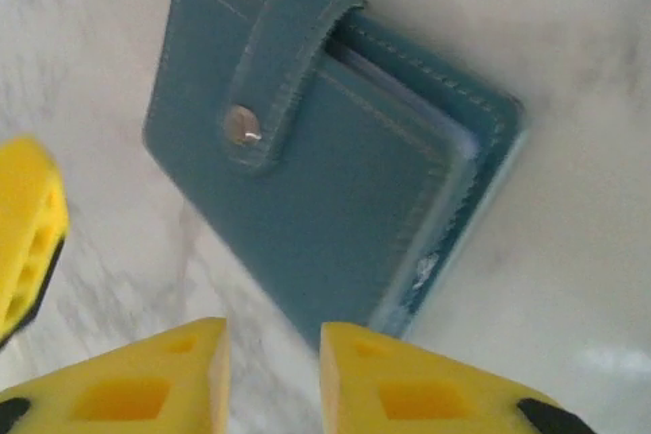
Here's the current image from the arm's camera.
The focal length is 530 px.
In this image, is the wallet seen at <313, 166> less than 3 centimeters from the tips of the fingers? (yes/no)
No
